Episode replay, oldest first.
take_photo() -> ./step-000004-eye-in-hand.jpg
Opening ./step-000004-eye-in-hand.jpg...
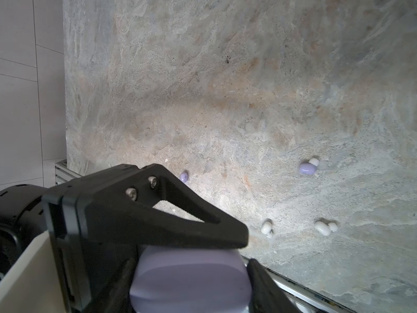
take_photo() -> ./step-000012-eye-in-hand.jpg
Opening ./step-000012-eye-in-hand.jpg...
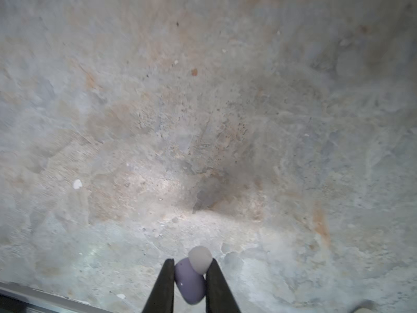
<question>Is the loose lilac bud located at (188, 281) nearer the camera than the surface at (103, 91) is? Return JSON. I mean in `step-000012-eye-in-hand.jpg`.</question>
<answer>{"answer": true}</answer>
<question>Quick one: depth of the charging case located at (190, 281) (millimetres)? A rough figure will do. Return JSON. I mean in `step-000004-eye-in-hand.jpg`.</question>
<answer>{"answer_mm": 76}</answer>
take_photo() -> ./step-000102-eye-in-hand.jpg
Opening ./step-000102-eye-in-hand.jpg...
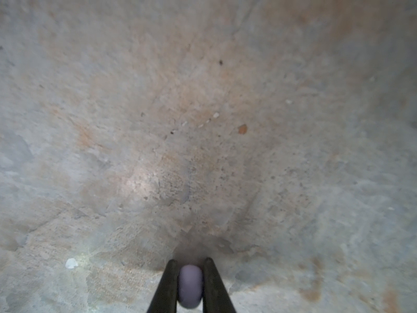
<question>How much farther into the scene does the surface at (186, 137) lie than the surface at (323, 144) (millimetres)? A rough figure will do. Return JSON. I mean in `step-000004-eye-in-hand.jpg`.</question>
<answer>{"answer_mm": 86}</answer>
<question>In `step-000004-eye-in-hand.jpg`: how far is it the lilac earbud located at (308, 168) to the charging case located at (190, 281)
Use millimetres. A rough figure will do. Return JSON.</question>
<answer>{"answer_mm": 257}</answer>
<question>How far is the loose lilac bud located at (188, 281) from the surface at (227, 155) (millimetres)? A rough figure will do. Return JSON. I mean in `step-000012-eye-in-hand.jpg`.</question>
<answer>{"answer_mm": 71}</answer>
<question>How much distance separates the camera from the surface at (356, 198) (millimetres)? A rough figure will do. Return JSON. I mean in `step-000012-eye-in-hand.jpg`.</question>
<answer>{"answer_mm": 121}</answer>
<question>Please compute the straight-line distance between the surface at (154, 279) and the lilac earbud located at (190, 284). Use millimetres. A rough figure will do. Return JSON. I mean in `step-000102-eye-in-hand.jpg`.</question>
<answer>{"answer_mm": 28}</answer>
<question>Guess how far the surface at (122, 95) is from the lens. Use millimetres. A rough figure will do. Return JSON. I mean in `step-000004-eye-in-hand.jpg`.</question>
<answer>{"answer_mm": 425}</answer>
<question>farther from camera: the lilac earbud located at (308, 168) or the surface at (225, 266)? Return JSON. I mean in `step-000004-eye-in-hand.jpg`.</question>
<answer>{"answer": "lilac earbud located at (308, 168)"}</answer>
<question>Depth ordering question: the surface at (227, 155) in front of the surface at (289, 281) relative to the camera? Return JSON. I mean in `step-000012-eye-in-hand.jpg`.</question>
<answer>{"answer": true}</answer>
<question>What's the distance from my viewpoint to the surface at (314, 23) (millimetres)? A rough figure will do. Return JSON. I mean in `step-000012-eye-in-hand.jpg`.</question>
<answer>{"answer_mm": 100}</answer>
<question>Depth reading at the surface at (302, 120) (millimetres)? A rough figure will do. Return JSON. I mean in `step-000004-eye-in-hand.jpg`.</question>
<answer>{"answer_mm": 288}</answer>
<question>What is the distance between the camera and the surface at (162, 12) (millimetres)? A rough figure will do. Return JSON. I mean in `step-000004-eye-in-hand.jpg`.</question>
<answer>{"answer_mm": 360}</answer>
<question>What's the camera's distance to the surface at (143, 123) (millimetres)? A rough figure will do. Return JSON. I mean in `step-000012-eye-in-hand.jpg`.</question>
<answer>{"answer_mm": 114}</answer>
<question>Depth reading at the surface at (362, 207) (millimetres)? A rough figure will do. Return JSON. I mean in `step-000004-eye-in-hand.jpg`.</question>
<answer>{"answer_mm": 270}</answer>
